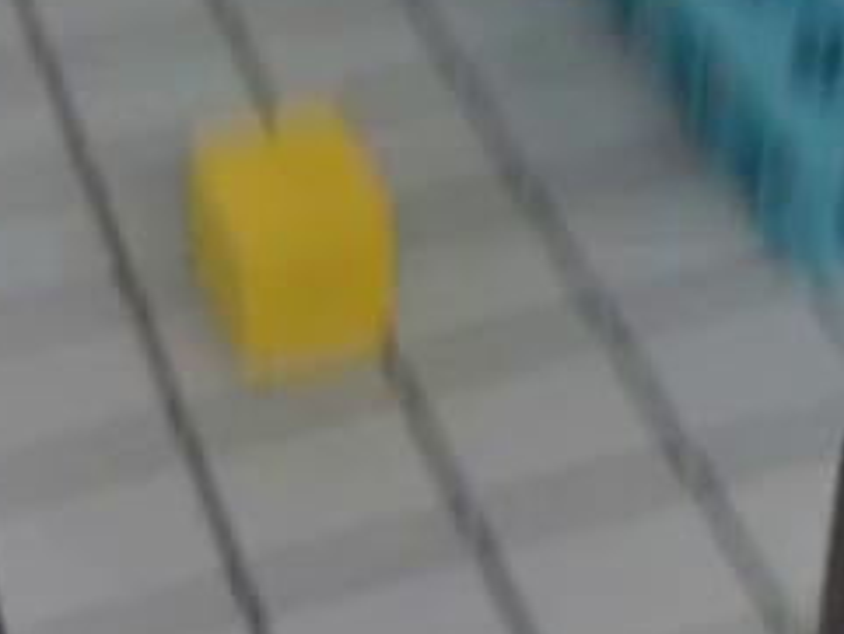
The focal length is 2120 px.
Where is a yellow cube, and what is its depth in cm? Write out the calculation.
Position in the image: (288, 197)
Edge pixels: (264, 120), (326, 365)
Apparent size = sqrt((326 - 264)**2 + (365 - 120)**2) = 253 px
Real size ~ 5.8 cm
Distance = focal length * real size / apparent size = 2120 * 5.8 / 253 = 48.6 cm
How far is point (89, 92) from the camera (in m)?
0.561
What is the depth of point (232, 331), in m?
0.489
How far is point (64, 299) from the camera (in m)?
0.505
